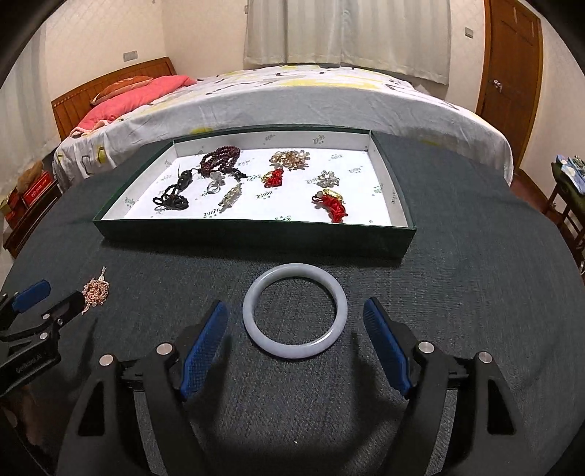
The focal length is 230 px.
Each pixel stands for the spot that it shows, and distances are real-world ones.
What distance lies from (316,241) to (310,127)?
0.208 metres

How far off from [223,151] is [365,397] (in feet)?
1.102

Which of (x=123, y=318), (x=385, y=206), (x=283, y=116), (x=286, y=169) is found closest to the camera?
(x=123, y=318)

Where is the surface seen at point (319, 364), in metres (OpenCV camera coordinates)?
(0.014, 0.071, 0.120)

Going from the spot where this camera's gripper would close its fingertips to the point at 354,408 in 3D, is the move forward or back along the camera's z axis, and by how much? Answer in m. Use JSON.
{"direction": "back", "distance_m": 0.030}

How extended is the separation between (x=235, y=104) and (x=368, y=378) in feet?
1.883

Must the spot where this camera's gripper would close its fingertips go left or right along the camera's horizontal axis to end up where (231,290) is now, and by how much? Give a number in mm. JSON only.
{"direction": "left", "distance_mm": 49}

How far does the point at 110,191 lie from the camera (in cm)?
28.6

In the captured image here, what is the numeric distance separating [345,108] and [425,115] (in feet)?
0.599

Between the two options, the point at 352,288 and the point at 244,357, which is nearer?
the point at 244,357

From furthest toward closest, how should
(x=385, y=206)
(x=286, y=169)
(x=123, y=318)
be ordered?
(x=286, y=169) > (x=385, y=206) > (x=123, y=318)

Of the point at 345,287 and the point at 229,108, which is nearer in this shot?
the point at 345,287

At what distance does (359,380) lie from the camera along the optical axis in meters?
0.111

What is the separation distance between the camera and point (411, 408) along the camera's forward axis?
0.046 meters

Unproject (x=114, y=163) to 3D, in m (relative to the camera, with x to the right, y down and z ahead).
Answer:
(-0.689, -0.310, 0.600)

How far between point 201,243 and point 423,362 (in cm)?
17.7

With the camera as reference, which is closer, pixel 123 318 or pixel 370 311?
pixel 370 311

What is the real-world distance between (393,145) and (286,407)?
40.9 cm

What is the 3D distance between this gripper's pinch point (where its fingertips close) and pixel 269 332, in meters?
0.027

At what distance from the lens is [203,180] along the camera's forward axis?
265mm

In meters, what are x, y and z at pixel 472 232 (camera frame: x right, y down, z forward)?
(0.190, -0.014, 0.186)

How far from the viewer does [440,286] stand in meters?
0.148

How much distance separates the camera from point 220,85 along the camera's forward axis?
2.337 ft

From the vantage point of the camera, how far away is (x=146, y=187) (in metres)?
0.266

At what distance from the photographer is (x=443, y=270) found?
158mm

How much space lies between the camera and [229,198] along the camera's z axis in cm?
22.4

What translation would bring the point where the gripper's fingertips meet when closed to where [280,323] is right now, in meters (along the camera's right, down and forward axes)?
(-0.011, 0.014, 0.011)
